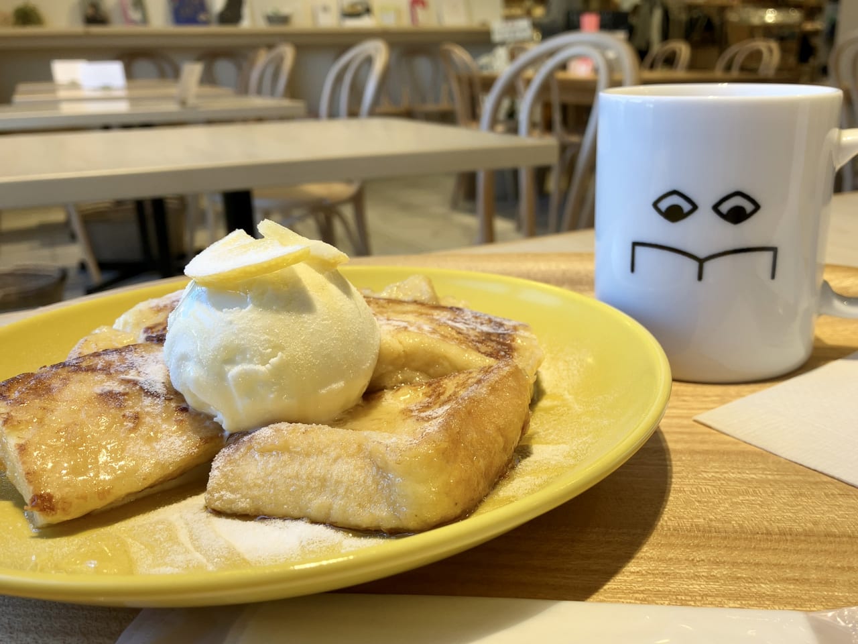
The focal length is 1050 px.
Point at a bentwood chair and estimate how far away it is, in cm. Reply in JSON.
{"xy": [334, 192], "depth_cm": 322.3}
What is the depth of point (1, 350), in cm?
111.8
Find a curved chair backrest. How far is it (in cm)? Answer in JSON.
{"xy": [550, 47], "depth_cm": 254.5}
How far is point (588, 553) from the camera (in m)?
0.967
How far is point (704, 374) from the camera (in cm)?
116.1
